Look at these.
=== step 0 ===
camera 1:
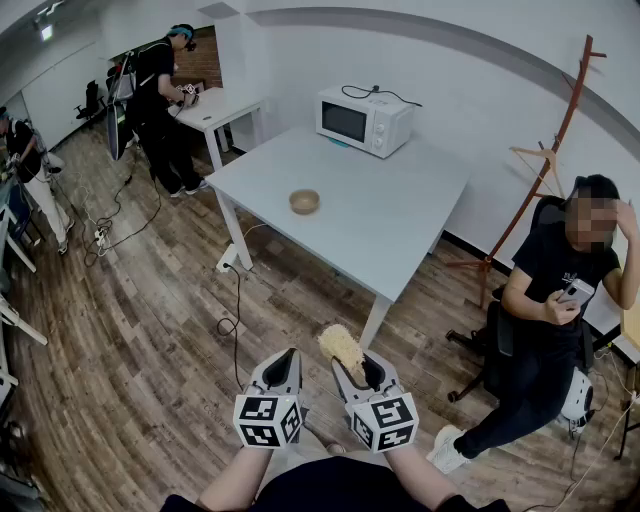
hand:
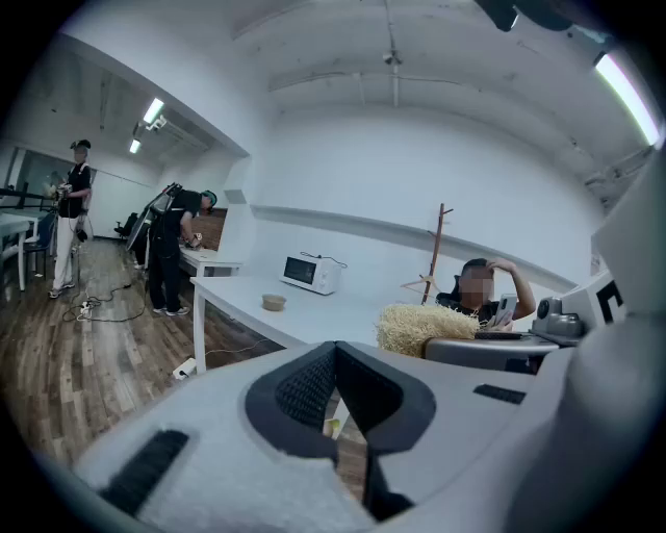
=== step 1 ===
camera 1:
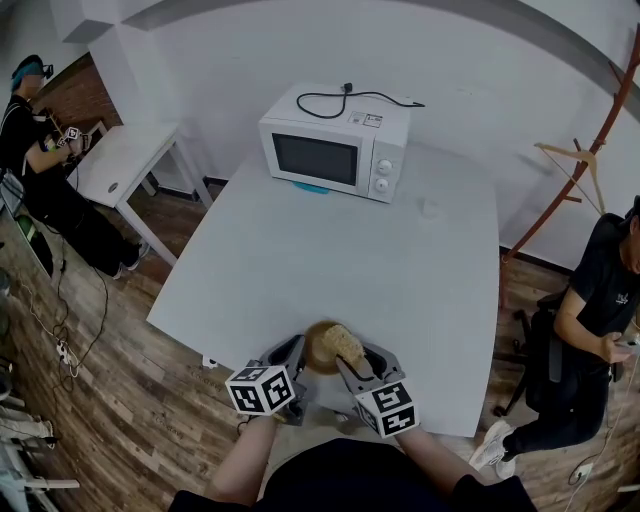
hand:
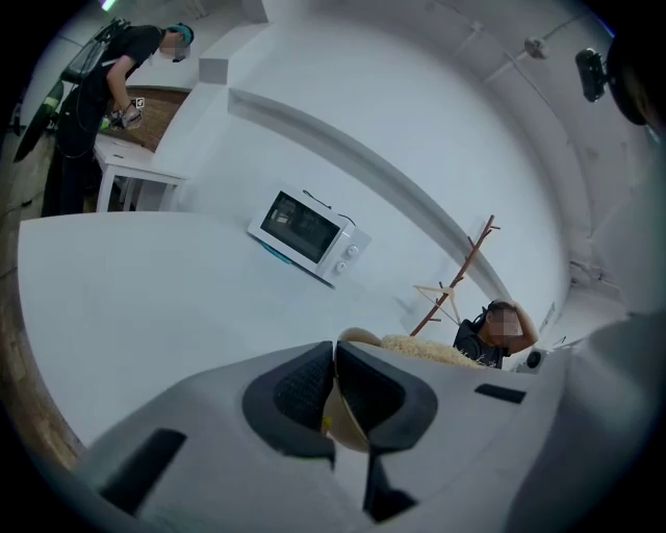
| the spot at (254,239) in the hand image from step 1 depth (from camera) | 59 cm |
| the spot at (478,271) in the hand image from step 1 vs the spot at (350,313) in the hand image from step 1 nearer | the spot at (350,313) in the hand image from step 1 |
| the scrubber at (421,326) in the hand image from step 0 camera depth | 12 cm |
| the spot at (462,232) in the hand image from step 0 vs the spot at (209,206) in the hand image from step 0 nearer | the spot at (462,232) in the hand image from step 0 |
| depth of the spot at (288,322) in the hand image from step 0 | 58 cm |
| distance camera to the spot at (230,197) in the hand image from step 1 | 97 cm |
